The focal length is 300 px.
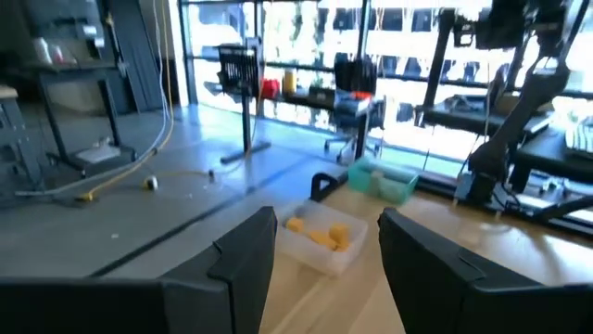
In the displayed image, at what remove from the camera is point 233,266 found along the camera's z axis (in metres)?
0.064

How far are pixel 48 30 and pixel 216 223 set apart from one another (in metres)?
2.152

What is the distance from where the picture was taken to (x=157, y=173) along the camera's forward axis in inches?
122.66

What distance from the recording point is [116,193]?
2704 millimetres

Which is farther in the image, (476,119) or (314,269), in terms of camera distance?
(476,119)

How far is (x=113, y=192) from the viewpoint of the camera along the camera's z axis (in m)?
2.720

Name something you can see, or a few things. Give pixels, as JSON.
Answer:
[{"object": "clear bin", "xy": [320, 236]}]

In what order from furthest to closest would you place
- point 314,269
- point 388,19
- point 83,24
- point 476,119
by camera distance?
point 388,19 > point 83,24 > point 476,119 > point 314,269

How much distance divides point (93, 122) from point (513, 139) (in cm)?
486.3

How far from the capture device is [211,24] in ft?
15.273

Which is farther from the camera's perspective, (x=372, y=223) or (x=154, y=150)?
(x=154, y=150)

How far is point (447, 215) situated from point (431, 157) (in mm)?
2664

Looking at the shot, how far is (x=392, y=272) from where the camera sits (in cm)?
9.1

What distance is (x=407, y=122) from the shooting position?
337.3 cm

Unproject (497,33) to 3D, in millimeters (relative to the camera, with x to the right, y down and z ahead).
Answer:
(393, -271, 589)

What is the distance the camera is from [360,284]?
1.850ft

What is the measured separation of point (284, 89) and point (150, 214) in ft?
5.234

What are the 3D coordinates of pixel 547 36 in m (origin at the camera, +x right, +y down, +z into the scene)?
(0.468, -0.253, 0.560)
